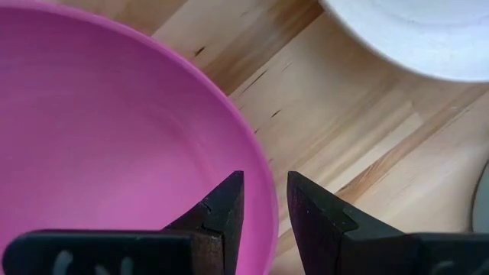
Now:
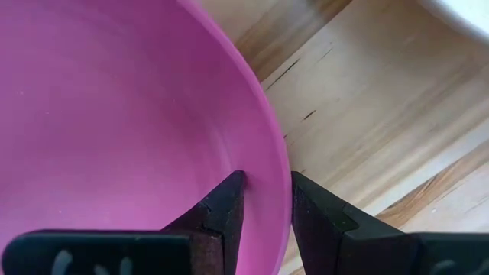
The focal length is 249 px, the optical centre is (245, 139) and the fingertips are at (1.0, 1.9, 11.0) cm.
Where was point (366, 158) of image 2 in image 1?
[320, 149]
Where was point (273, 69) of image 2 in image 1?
[246, 78]
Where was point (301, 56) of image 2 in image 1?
[268, 67]
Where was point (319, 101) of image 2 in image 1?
[282, 102]
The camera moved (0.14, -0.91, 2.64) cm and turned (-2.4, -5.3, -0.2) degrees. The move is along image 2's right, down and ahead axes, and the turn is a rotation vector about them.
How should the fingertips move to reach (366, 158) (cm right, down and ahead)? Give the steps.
Same point in image 1: (320, 149)
Lens distortion: small
Corrected for the turn = (320, 149) rotated by (2.4, 5.3, 0.2) degrees = (346, 139)
Parallax in x = 346 - 366 = -20 px
Pixels from centre = 346 - 245 = 101 px
Depth = (focal length * move right - pixels from centre * move ahead) / parallax = (249 * 0.14 - 101 * 2.64) / (-20) = (34.86 - 266.64) / (-20) = -231.78 / (-20) = 11.6 cm
Right of the camera = (x - centre x) * depth / focal length = (366 - 245) * 11.6 / 249 = 5.6 cm
Down from the camera = (y - centre y) * depth / focal length = (158 - 139) * 11.6 / 249 = 0.9 cm
Offset = (right, down, depth) - fingertips = (5.6, 0.9, 11.6) - (1.0, 1.9, 11.0) = (4.6, -1.0, 0.6) cm
Between the fingers? maybe
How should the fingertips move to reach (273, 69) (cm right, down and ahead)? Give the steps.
Same point in image 1: (246, 78)
Lens distortion: small
Corrected for the turn = (246, 78) rotated by (2.4, 5.3, 0.2) degrees = (269, 67)
Parallax in x = 269 - 273 = -4 px, too small to triangulate
Estimated depth ~ 9.8 cm
Right of the camera = (x - centre x) * depth / focal length = (273 - 245) * 9.8 / 249 = 1.1 cm
Down from the camera = (y - centre y) * depth / focal length = (69 - 139) * 9.8 / 249 = -2.8 cm
Offset = (right, down, depth) - fingertips = (1.1, -2.8, 9.8) - (1.0, 1.9, 11.0) = (0.1, -4.7, -1.2) cm
Between the fingers? no
